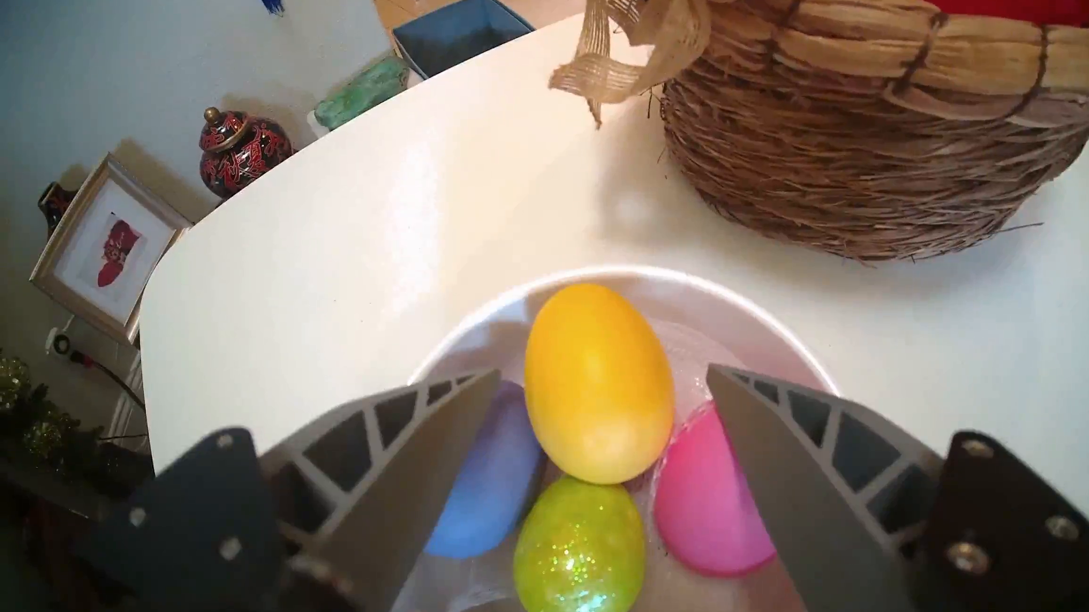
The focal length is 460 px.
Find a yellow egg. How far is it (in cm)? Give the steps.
Location: (597, 369)
Endpoints: (597, 483), (600, 285)
Apparent size = √((600 − 597)² + (483 − 285)²) = 198 px
Actual size ≈ 5.1 cm
Distance = focal length × actual size ÷ apparent size = 460 × 5.1 ÷ 198 = 11.8 cm
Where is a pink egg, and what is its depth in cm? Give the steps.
Location: (705, 515)
Endpoints: (673, 438), (731, 576)
Apparent size = √((731 − 673)² + (576 − 438)²) = 150 px
Actual size ≈ 3.8 cm
Distance = focal length × actual size ÷ apparent size = 460 × 3.8 ÷ 150 = 11.7 cm
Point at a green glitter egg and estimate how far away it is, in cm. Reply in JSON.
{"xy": [580, 550], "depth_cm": 10.5}
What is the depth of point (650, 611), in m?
0.116
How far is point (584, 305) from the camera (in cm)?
12.4
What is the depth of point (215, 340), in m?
0.209
